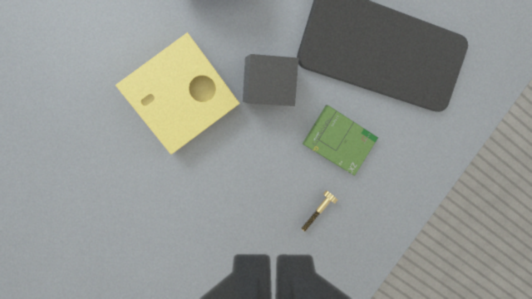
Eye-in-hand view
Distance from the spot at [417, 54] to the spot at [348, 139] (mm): 101 mm
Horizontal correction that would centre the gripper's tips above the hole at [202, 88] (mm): 39 mm
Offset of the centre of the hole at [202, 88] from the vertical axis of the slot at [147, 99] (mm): 45 mm
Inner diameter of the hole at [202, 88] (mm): 22 mm
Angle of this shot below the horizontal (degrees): 78°
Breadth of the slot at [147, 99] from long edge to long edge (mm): 6 mm
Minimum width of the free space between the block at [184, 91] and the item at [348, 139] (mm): 71 mm
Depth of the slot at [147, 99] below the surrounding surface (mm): 5 mm
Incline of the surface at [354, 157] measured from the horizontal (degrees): 0°
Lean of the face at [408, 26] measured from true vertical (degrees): 90°
